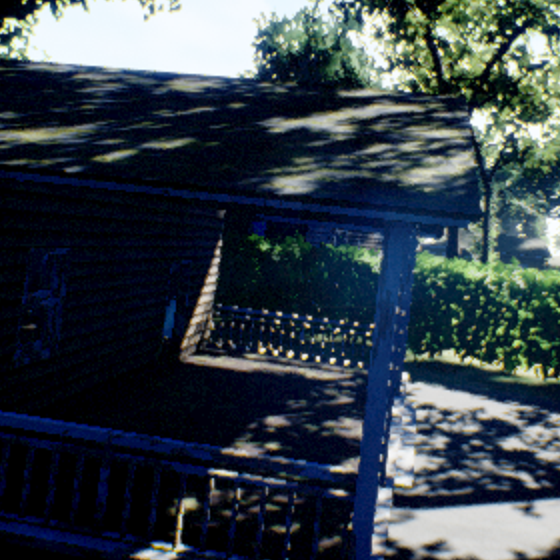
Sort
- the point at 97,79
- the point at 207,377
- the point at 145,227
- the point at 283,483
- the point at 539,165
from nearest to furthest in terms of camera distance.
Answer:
the point at 283,483, the point at 97,79, the point at 145,227, the point at 207,377, the point at 539,165

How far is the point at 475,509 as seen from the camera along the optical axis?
846 cm

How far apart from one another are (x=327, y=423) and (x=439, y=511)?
3191 millimetres

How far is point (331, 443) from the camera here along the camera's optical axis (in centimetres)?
1020

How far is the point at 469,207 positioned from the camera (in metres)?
5.13

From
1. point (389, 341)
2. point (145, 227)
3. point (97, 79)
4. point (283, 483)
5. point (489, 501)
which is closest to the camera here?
point (389, 341)

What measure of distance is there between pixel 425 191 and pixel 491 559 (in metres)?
4.27

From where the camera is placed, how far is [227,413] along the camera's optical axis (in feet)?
37.0

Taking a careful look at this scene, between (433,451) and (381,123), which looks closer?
(381,123)

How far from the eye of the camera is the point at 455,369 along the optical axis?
17543 mm

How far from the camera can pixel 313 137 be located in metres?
7.26

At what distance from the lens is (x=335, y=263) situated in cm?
1882

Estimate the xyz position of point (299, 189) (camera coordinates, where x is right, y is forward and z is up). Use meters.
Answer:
(0.18, 5.45, 0.80)

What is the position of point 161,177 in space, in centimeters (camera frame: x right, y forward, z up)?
(-102, 566, 93)

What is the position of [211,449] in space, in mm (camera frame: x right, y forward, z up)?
(-607, 6279, -1531)

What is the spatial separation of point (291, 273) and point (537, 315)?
7.35m

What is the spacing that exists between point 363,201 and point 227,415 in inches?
267

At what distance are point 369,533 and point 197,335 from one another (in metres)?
10.4

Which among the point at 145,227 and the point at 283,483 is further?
the point at 145,227

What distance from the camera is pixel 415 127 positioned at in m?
7.96

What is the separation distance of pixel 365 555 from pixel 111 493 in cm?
324

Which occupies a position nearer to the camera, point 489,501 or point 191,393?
point 489,501

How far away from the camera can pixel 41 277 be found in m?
17.7
